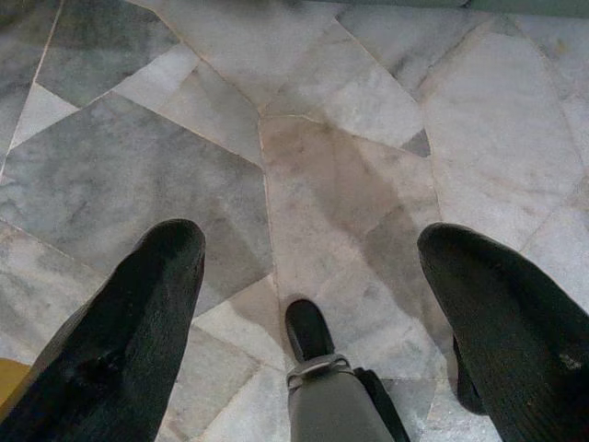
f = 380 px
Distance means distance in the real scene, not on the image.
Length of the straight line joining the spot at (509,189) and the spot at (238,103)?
21.1 in
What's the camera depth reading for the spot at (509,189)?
27.9 in
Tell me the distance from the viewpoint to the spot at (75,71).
28.4 in
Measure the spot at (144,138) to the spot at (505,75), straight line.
27.8 in
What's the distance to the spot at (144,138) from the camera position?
27.7 in
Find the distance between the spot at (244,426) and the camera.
25.1 in
